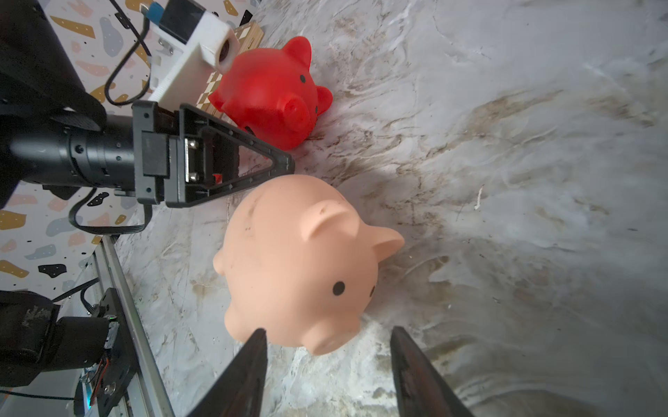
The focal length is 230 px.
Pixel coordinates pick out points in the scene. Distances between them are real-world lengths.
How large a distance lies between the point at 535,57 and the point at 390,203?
0.159m

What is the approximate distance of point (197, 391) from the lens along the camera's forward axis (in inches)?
9.67

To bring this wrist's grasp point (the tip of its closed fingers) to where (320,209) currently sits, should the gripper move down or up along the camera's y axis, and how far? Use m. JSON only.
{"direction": "up", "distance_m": 0.050}

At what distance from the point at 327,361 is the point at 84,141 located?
240mm

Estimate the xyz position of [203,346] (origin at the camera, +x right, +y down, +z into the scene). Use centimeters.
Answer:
(-14.2, 14.7, 26.4)

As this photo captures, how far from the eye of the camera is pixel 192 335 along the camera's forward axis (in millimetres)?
281

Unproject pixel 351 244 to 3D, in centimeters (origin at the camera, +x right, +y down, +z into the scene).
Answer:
(1.2, 1.8, 12.3)

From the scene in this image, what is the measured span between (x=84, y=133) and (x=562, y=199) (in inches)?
13.09

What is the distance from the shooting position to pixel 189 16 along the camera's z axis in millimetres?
175

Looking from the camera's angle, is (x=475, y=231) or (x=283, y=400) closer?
(x=475, y=231)

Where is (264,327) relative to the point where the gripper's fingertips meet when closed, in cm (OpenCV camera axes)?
(-3.2, 0.4, 1.9)

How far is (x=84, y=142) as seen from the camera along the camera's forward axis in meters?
0.170

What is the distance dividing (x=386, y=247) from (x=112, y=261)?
603 mm

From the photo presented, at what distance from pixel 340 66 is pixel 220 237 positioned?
0.274 m

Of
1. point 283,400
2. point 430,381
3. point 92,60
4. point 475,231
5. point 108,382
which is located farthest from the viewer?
point 92,60

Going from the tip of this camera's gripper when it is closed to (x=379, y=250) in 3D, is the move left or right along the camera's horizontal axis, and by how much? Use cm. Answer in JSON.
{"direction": "right", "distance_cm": 3.0}

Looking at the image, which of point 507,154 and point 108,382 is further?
point 108,382

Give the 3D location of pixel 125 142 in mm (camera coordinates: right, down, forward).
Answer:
(-150, -44, 172)

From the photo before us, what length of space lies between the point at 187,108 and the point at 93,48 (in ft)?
1.845

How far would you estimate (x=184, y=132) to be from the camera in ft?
0.515

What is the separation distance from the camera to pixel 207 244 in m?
0.333

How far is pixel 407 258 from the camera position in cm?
18.4

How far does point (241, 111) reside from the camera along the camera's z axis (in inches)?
9.31

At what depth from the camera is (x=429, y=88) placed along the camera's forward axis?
0.764 ft

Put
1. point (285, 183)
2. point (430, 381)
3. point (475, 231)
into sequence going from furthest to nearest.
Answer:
point (475, 231)
point (285, 183)
point (430, 381)

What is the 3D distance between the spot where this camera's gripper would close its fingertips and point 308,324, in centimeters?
2.4

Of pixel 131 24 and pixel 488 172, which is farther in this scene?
pixel 131 24
